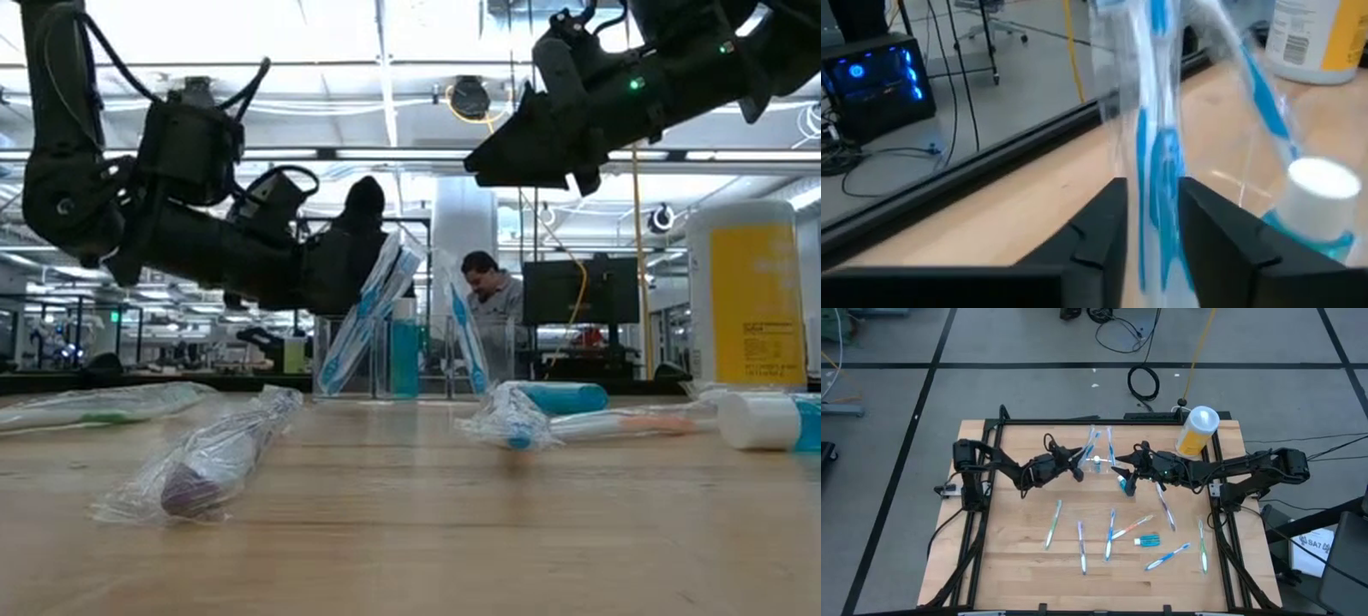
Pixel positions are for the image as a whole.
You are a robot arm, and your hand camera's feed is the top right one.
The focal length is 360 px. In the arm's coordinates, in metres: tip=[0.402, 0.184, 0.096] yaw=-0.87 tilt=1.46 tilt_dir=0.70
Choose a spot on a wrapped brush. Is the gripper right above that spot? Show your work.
Wrapped brush: pixel (1150, 134)
Spot straight below the gripper: (1147, 244)
Offset right in the image: about 0.001 m
Offset up in the image: about 0.019 m
Image right, in the arm's axes = (cos(yaw), sin(yaw)) = (cos(-0.87), sin(-0.87)) = (0.645, -0.764)
Image up, in the arm's axes = (-sin(yaw), cos(yaw)) = (0.764, 0.645)
Move = offset right * image right + offset up * image up = 0.001 * (0.645, -0.764) + 0.019 * (0.764, 0.645) = (0.015, 0.011) m
New position = tip + move = (0.402, 0.184) + (0.015, 0.011) = (0.417, 0.195) m
Length of the move = sqrt(0.015^2 + 0.011^2) = 0.019 m
Lined up (within 0.02 m)? 0.019 < 0.02, so yes
